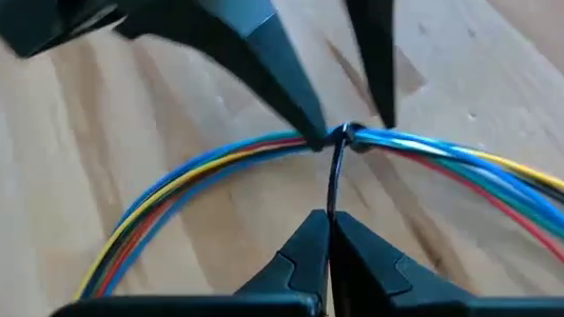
Operator: Which one is more in the foreground, pixel (317, 264) or pixel (120, 228)?
Robot: pixel (317, 264)
Operator: From the camera, how far is pixel (232, 34) (metres)? Number only.
Robot: 0.102
Operator: Distance of pixel (538, 119) from the lens (metres)? Number only.
Robot: 0.129
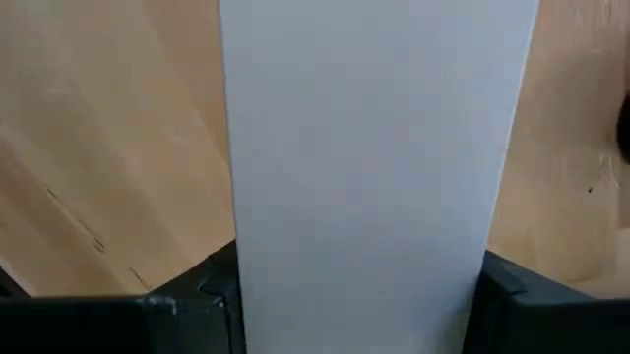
Operator: From the camera, how far is pixel (435, 244) (metres)? Number only.
Robot: 0.062
Operator: Distance of pixel (169, 56) from the lens (metres)? Number only.
Robot: 0.125
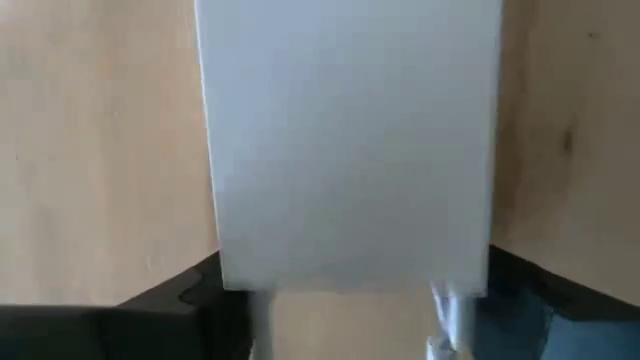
Operator: From the camera, how far is pixel (174, 41) (metres)? Number only.
Robot: 0.110
Operator: Distance of pixel (392, 250) from the lens (metres)? Number only.
Robot: 0.068
